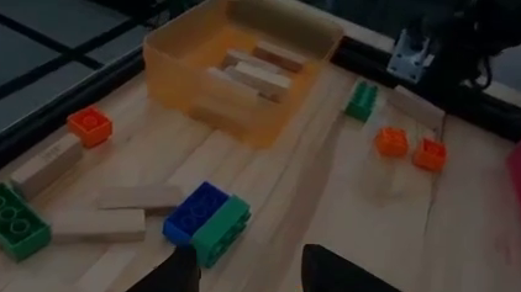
1. The orange brick @ (88, 121): left or right of the hand?
a) right
b) left
b)
2. how far till the fingertips are even with the green brick @ (6, 214)
a) 0.198 m
b) 0.096 m
a)
3. Estimate depth: the narrow wooden block @ (50, 164).
a) 0.648 m
b) 0.355 m
c) 0.195 m
d) 0.107 m
b)
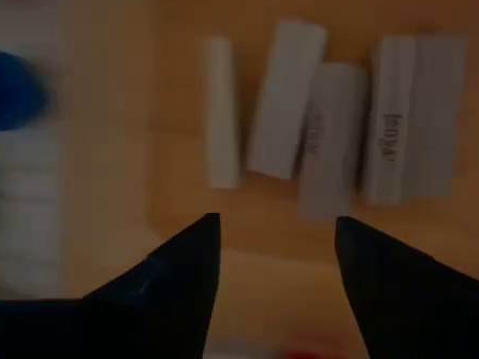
4. The long wooden block @ (296, 52): left or right of the hand?
a) left
b) right
b)
5. how far till the fingertips are even with the long wooden block @ (296, 52)
a) 0.253 m
b) 0.142 m
c) 0.080 m
c)
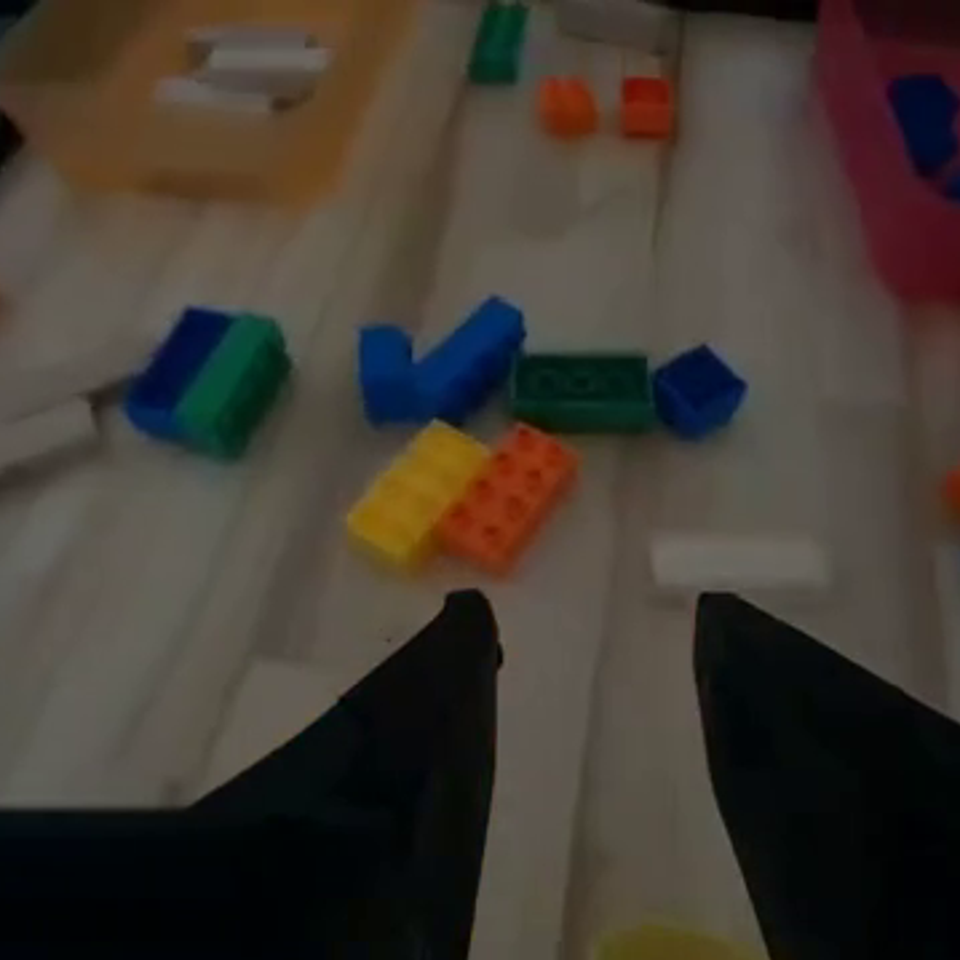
6. The green brick @ (236, 386): left or right of the hand?
a) right
b) left
b)
7. how far till the fingertips are even with the green block @ (581, 391)
a) 0.069 m
b) 0.591 m
c) 0.141 m
d) 0.289 m
d)
